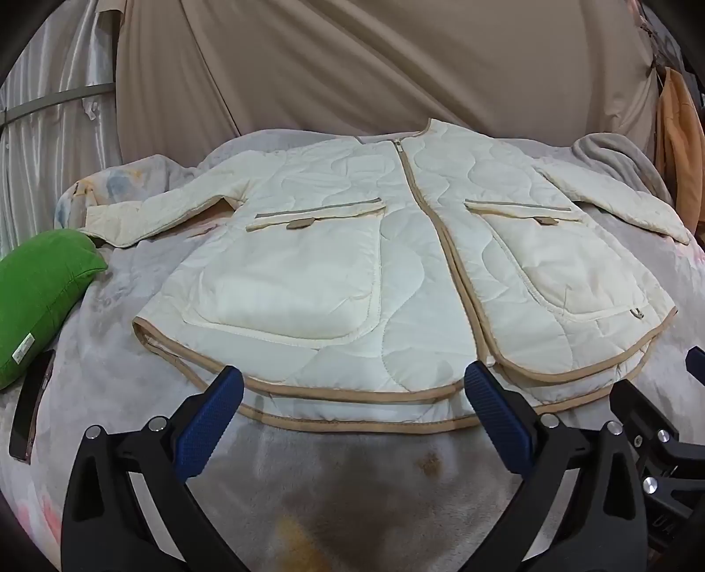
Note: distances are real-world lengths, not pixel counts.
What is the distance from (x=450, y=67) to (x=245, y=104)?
506 mm

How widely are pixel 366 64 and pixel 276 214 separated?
0.439m

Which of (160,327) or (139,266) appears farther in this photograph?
(139,266)

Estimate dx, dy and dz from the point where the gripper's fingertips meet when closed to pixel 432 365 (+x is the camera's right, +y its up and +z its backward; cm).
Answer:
(4.2, -0.6, -0.2)

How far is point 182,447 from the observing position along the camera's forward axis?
5.6cm

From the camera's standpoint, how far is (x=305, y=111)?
56.1 cm

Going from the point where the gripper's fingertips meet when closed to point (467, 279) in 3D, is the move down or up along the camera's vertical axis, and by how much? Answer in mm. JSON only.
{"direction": "up", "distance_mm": 40}

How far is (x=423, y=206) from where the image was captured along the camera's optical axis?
0.297m

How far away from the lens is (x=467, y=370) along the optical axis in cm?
10.5

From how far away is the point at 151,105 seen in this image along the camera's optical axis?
1.579ft

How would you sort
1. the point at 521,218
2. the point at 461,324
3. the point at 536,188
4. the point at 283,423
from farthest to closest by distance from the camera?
the point at 536,188 > the point at 521,218 > the point at 461,324 > the point at 283,423

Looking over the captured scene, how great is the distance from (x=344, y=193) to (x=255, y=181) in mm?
163

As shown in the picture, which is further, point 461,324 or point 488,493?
point 461,324

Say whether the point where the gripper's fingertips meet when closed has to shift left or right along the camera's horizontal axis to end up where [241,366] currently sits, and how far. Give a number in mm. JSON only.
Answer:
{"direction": "left", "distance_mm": 65}

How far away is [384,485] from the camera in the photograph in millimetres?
103

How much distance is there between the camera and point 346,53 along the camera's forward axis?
430 millimetres

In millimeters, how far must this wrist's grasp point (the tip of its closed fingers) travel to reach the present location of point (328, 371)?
17

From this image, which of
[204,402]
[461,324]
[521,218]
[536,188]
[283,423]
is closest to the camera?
[204,402]

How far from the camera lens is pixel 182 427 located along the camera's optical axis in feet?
0.205

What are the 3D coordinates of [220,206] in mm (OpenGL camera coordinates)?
(-221, 134, -404)

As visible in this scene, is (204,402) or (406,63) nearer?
(204,402)

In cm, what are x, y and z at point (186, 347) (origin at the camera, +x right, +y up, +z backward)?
(-11.6, -4.3, -16.2)

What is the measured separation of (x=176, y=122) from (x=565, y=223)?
895 millimetres

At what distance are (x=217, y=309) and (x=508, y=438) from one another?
19.5 centimetres

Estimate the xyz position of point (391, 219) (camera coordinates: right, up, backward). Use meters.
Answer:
(0.039, 0.067, -0.264)

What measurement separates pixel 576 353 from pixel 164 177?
2.735 ft

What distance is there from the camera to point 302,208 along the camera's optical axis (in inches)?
12.61
